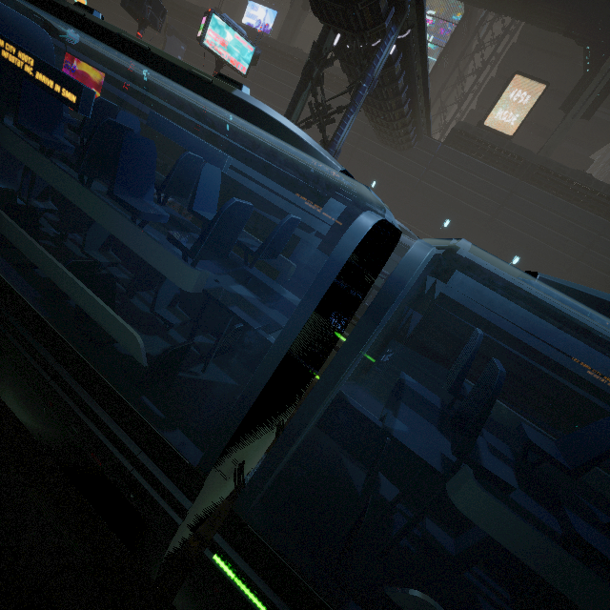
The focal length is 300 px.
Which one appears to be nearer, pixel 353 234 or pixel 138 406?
pixel 353 234

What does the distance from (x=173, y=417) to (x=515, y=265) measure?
25225mm

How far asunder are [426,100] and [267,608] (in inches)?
891

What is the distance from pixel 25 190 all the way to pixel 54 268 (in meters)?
4.25

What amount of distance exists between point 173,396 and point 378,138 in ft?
82.8

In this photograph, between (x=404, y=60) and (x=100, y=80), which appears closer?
(x=404, y=60)

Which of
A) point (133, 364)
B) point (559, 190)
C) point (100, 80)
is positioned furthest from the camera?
point (100, 80)

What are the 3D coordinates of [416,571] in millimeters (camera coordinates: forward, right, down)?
(3777, 1375, 3299)

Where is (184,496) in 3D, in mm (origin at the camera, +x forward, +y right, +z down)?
(2898, -1146, 1816)

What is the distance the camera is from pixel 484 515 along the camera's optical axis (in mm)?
2047

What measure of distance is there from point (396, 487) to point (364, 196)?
2434 cm

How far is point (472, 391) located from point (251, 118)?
3.41m

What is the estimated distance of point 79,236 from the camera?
262 inches

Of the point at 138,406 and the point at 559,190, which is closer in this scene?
the point at 138,406

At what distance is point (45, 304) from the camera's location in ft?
11.5

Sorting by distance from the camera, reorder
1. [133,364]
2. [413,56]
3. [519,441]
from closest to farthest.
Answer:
[133,364], [519,441], [413,56]

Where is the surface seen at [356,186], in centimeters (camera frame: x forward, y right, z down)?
(2578, 439, -1003)

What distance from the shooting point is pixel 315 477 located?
13.9ft

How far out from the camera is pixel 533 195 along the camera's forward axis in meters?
21.0

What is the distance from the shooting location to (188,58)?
99.6 ft

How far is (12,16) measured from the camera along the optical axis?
543 cm

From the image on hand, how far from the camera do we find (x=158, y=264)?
9.55 feet

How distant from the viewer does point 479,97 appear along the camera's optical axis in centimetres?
3016
